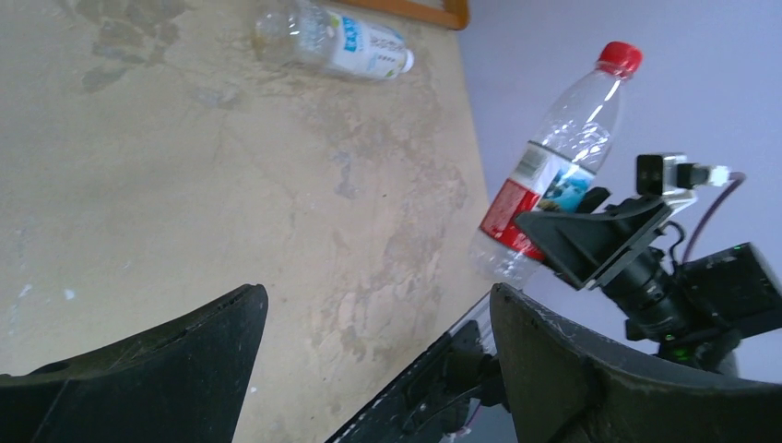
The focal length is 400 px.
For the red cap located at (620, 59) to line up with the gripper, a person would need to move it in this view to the left.
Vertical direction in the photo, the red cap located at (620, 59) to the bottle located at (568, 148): down.
